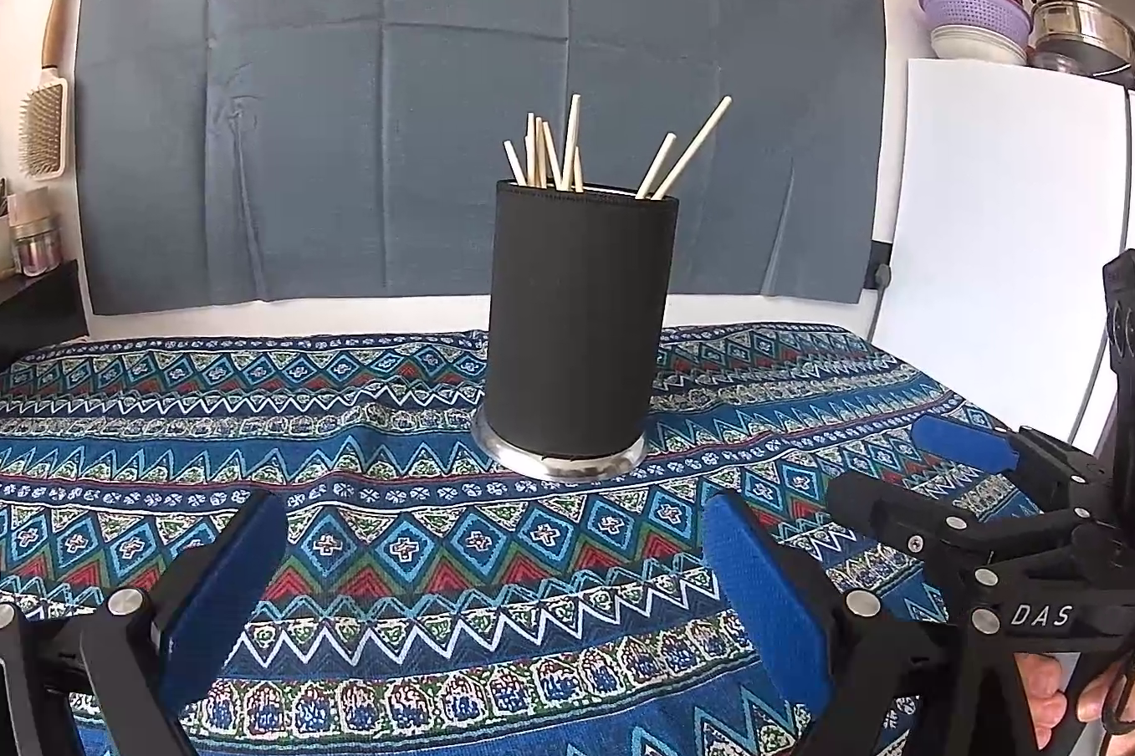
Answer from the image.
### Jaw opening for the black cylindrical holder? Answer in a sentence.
Width-wise, the black cylindrical holder comes in at 0.100 m.

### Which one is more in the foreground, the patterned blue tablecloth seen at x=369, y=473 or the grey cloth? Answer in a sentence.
Between the patterned blue tablecloth and the grey cloth, the lens is nearest to the patterned blue tablecloth.

